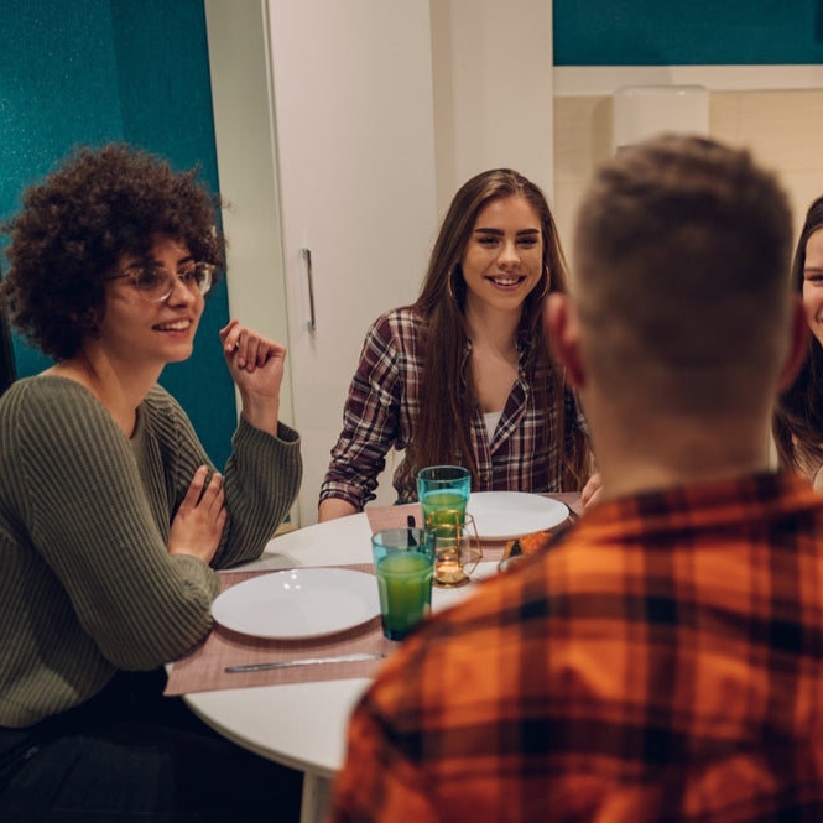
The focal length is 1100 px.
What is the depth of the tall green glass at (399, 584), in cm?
141.4
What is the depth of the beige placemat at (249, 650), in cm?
140.0
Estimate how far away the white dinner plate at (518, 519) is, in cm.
189.9
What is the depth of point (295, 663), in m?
1.372
